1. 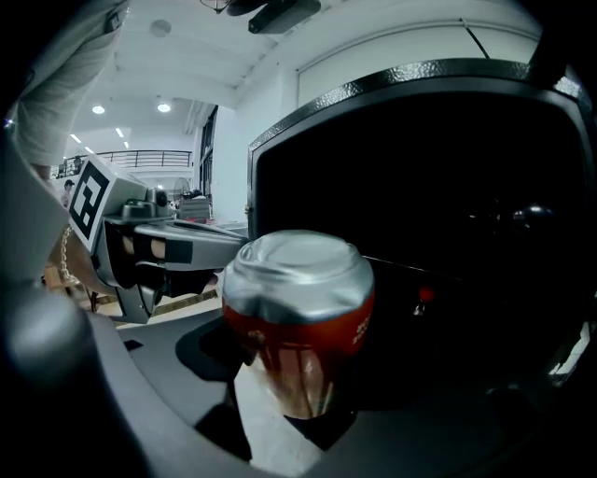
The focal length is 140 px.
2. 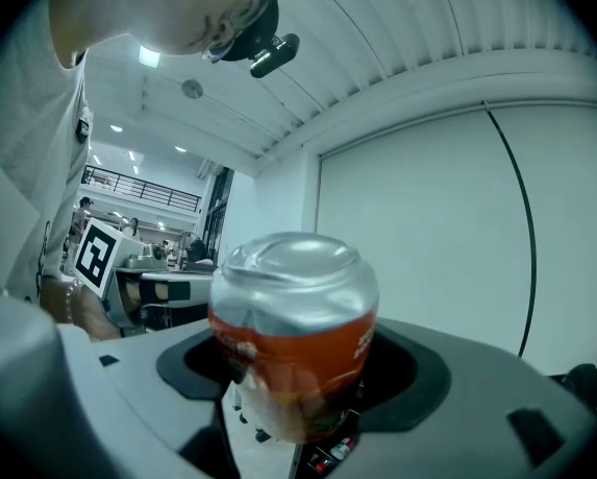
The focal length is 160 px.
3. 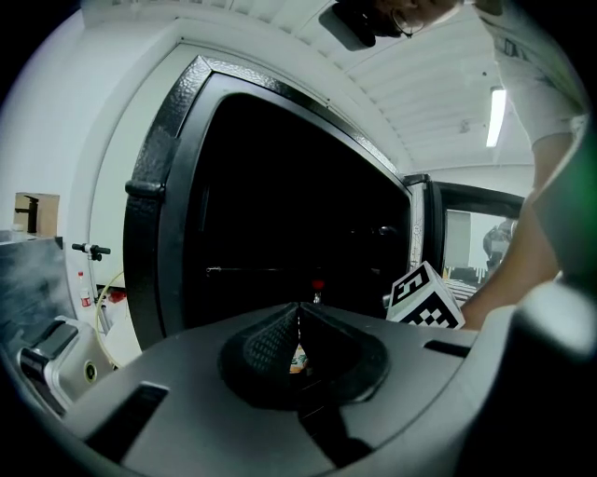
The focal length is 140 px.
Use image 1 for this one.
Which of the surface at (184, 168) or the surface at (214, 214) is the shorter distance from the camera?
The surface at (214, 214)
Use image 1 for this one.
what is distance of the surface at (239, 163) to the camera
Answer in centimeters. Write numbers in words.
One hundred sixty-three centimetres
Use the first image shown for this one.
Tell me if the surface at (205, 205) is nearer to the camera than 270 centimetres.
Yes
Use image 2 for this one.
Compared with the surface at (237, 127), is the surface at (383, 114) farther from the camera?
No
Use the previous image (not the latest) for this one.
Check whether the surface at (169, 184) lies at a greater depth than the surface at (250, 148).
Yes
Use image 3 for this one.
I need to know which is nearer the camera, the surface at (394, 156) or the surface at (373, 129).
The surface at (373, 129)
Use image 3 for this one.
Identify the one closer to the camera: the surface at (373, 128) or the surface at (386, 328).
The surface at (386, 328)
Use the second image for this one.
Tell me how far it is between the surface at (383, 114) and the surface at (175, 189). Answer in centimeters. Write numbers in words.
Six hundred eighty-three centimetres
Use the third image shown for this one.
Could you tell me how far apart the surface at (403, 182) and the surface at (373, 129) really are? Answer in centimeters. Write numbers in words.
Two hundred six centimetres
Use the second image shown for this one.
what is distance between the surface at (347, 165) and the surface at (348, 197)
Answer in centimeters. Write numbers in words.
Thirty-four centimetres
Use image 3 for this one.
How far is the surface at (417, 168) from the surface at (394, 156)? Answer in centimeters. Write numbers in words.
Ninety-four centimetres
